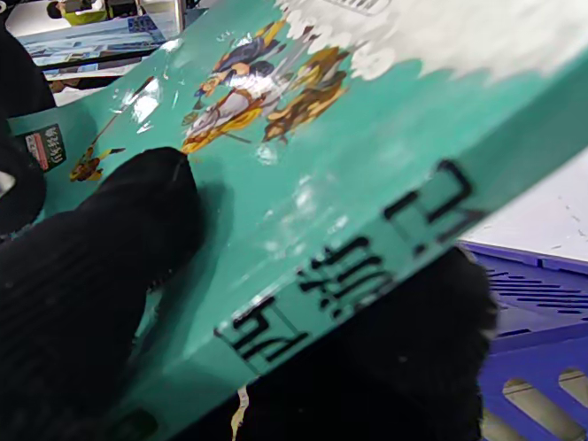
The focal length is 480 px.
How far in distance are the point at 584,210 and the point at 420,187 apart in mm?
251

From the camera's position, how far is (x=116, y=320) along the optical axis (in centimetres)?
6.7

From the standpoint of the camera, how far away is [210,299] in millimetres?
77

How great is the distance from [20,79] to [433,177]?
0.577 ft

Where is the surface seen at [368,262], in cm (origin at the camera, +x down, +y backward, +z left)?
(0.6, -7.0, -1.0)

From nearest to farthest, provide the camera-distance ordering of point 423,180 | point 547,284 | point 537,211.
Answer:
1. point 423,180
2. point 547,284
3. point 537,211

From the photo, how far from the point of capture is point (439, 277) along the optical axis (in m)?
0.086

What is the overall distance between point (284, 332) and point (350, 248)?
0.016 metres

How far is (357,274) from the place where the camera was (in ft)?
0.232

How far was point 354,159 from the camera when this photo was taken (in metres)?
0.080

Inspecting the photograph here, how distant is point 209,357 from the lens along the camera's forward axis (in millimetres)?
71

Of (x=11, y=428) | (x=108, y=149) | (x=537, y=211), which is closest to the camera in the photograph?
(x=11, y=428)

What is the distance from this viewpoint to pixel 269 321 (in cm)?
7.1

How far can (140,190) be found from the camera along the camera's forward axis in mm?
80

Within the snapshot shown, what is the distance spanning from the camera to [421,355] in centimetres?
8.4

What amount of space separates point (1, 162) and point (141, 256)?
0.074 m

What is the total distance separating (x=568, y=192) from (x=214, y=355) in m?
0.270

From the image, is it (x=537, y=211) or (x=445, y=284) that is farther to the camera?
(x=537, y=211)

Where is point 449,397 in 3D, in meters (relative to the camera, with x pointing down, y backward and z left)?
(0.029, -0.087, -0.025)

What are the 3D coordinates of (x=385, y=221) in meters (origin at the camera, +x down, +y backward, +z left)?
(0.000, -0.069, -0.012)

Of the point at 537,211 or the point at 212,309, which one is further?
the point at 537,211

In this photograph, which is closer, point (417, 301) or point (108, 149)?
point (417, 301)
